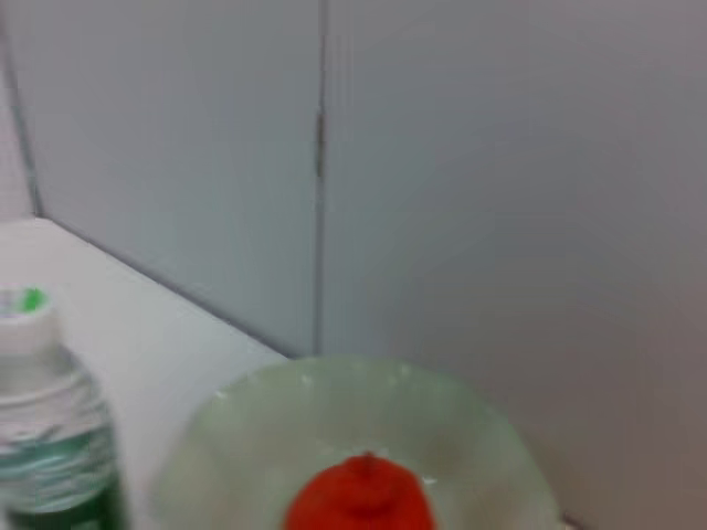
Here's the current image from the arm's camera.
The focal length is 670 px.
Can you see whether the spot at pixel (144, 470) or the spot at pixel (138, 180) is farther from the camera?
The spot at pixel (138, 180)
Estimate depth: the spot at pixel (74, 160). (in cm) No need to be exact.
66 centimeters
Could you check which is nearer to the camera, the spot at pixel (688, 197) or the spot at pixel (278, 491)?
The spot at pixel (688, 197)
Give me the range from the camera to the spot at pixel (679, 183). (in cm) No need to be exact.
32 centimeters
What's the z-distance of the spot at pixel (498, 300) from the camera (cm)? No need to be exact.
41 centimeters
